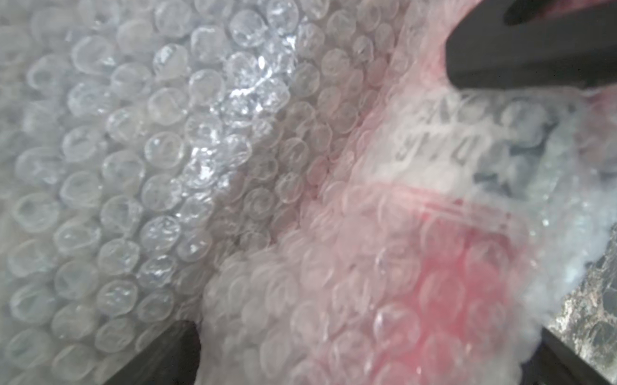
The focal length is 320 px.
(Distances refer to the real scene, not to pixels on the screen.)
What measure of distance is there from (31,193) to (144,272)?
0.113ft

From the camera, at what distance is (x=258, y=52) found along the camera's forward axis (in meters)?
0.097

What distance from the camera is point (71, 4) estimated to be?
0.087m

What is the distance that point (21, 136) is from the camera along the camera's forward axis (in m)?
0.093

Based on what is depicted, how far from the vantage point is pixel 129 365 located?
0.086 meters

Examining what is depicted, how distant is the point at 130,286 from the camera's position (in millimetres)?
107

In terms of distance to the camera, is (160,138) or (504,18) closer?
(504,18)

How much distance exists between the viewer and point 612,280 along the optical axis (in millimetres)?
150

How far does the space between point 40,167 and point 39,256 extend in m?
0.023

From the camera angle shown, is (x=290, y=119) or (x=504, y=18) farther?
(x=290, y=119)

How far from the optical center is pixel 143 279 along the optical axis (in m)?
0.107

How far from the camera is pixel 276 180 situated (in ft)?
0.360

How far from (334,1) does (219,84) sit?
44 mm

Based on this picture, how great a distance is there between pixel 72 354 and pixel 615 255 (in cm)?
22.9

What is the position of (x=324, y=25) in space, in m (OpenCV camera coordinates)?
(0.005, -0.051, 0.099)

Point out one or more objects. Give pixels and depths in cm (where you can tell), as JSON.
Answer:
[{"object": "bubble wrap", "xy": [180, 109], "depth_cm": 9.7}, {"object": "wine bottle", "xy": [446, 292]}]

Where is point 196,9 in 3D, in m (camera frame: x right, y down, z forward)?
(-0.031, -0.049, 0.091)
